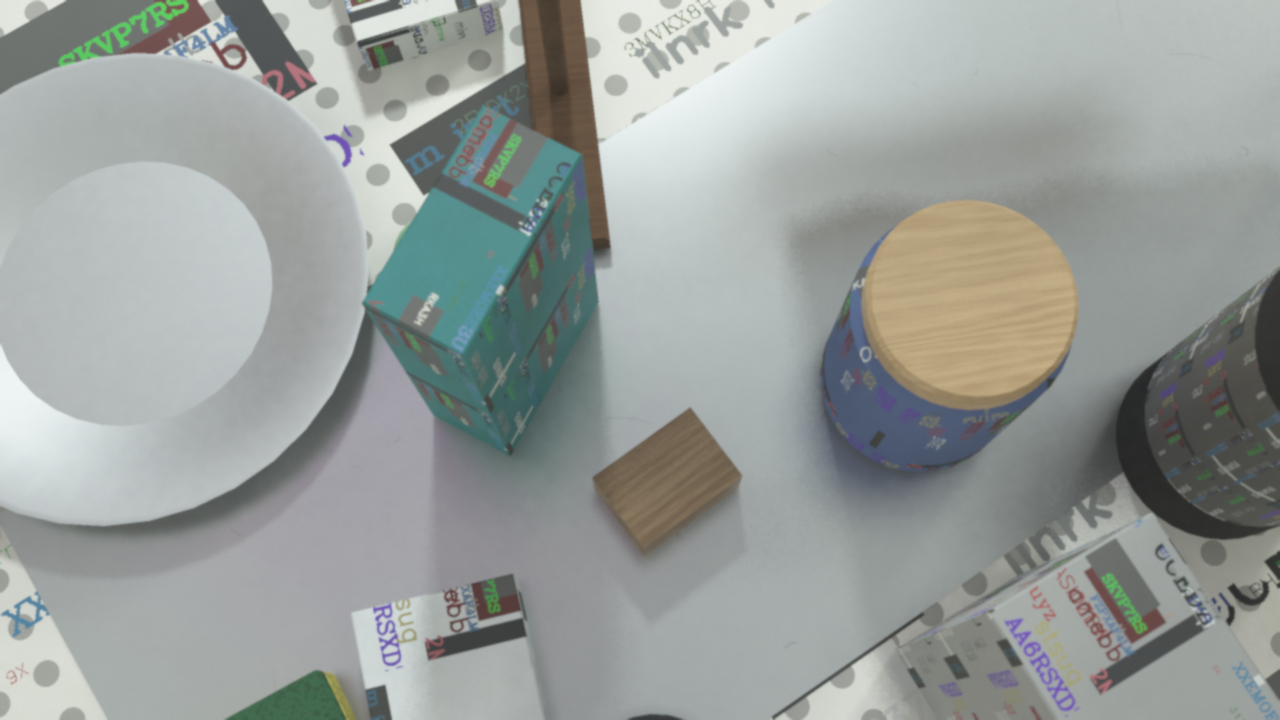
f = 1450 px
Question: Of the block at [667, 481] and the box at [491, 280], which one is farther from the camera?
Answer: block

Question: Tell me the distance from the viewpoint to the jar at [948, 334]. In centimetres, please. Number only.
Answer: 54

Question: Distance of the plate at [164, 285] from the lens in centimetres? Number only.
Answer: 67

Question: How far back from the lens is the spot at pixel [201, 175] in centimetres? Number only.
Answer: 68

Question: What's the depth of the spot at pixel [489, 497] in this frame in centimetres? Number only.
Answer: 65

Question: Depth estimate for the spot at pixel [71, 323], please. In centimetres, please. Number only.
Answer: 67

Question: Please estimate how far the jar at [948, 334] lies from the plate at [164, 285]. In centimetres, please. Number only.
Answer: 36

